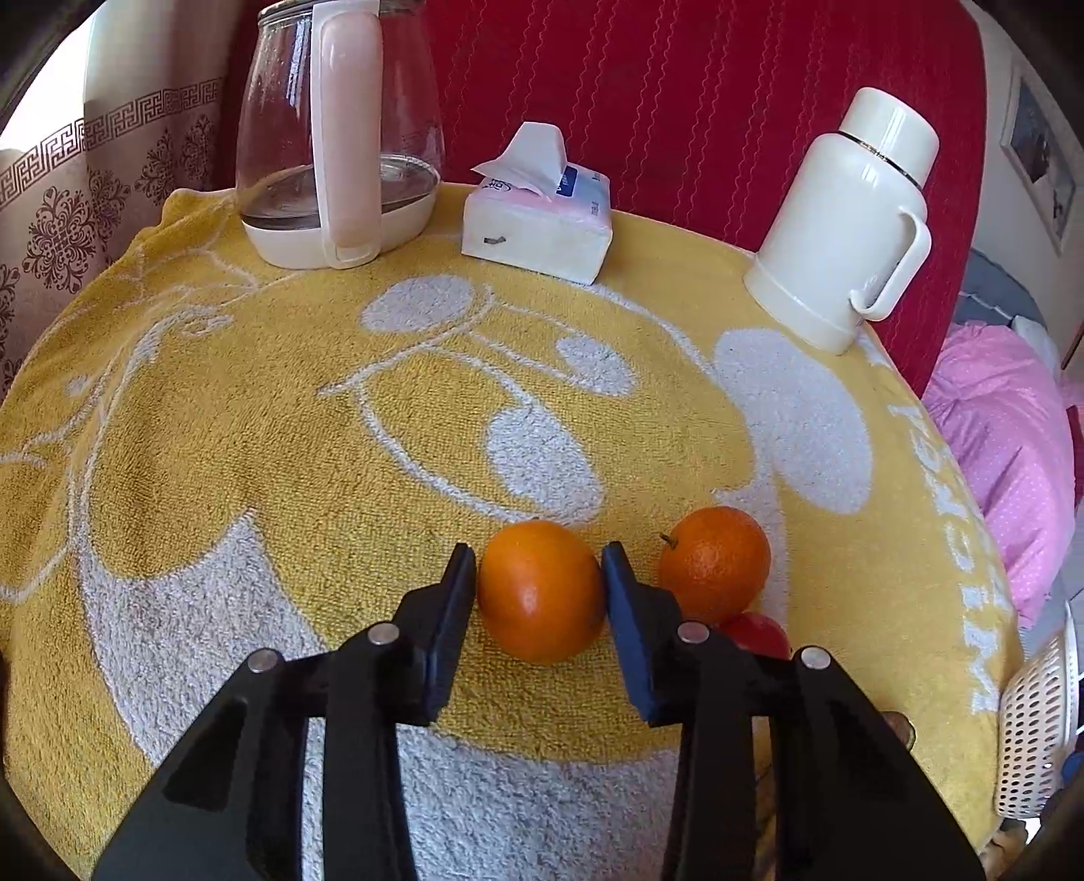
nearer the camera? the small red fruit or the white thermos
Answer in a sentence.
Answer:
That's the small red fruit.
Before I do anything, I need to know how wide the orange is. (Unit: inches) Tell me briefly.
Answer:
Around 1.3 inches, I'd say.
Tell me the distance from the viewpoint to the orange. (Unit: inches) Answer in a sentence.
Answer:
The depth is 3.9 inches.
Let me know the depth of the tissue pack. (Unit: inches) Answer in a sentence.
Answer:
Its depth is about 8.9 inches.
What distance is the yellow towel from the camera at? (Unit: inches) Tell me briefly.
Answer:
Close to 5.5 inches.
